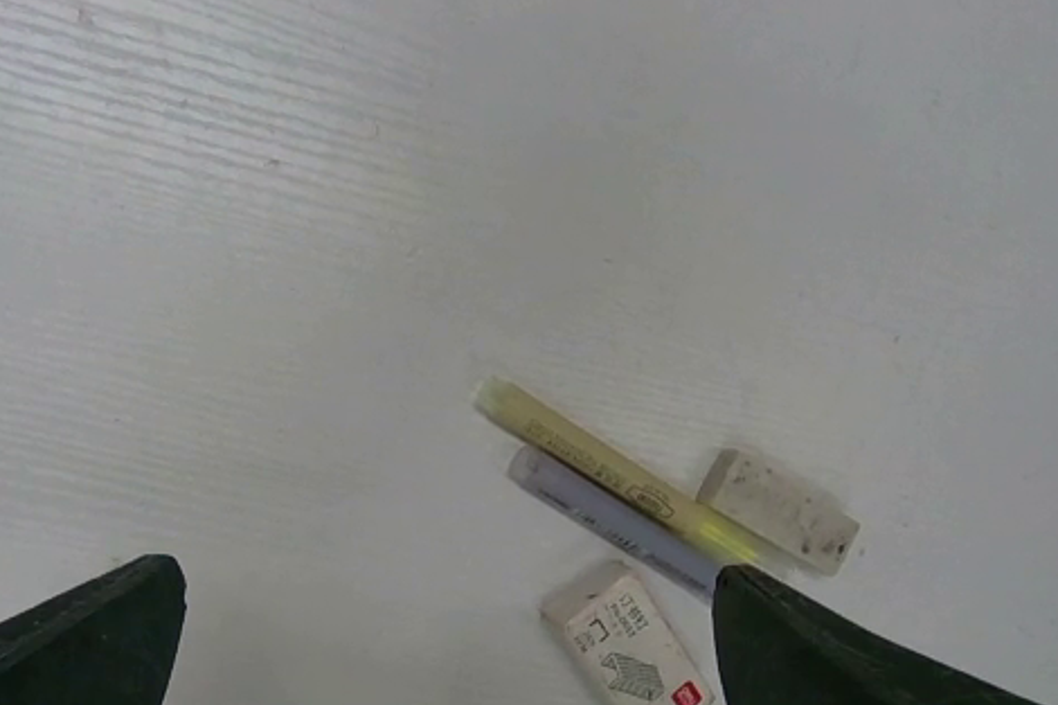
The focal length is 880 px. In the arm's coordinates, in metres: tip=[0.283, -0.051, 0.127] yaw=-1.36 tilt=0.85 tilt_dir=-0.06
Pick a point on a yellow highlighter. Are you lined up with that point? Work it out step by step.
Yellow highlighter: at (521, 413)
Spot straight below the gripper: (346, 507)
Gap right in the image ≈ 0.051 m
Gap up in the image ≈ 0.028 m
Image right, in the arm's axes = (cos(yaw), sin(yaw)) = (cos(-1.36), sin(-1.36)) = (0.209, -0.978)
Image up, in the arm's axes = (-sin(yaw), cos(yaw)) = (0.978, 0.209)
Move = gap right * image right + gap up * image up = 0.051 * (0.209, -0.978) + 0.028 * (0.978, 0.209) = (0.038, -0.044) m
Goal = tip + move = (0.283, -0.051) + (0.038, -0.044) = (0.321, -0.095) m
Length of the move = sqrt(0.038^2 + (-0.044)^2) = 0.058 m
Lined up (within 0.02 m)? 0.058 >= 0.02, so no
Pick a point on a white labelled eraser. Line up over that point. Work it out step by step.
White labelled eraser: at (606, 620)
Spot straight below the gripper: (346, 507)
Gap right in the image ≈ 0.076 m
Gap up in the image ≈ -0.035 m
Image right, in the arm's axes = (cos(yaw), sin(yaw)) = (cos(-1.36), sin(-1.36)) = (0.209, -0.978)
Image up, in the arm's axes = (-sin(yaw), cos(yaw)) = (0.978, 0.209)
Move = gap right * image right + gap up * image up = 0.076 * (0.209, -0.978) + (-0.035) * (0.978, 0.209) = (-0.018, -0.082) m
Goal = tip + move = (0.283, -0.051) + (-0.018, -0.082) = (0.265, -0.133) m
Length of the move = sqrt((-0.018)^2 + (-0.082)^2) = 0.084 m
Already lined up (within 0.02 m)? 0.084 >= 0.02, so no
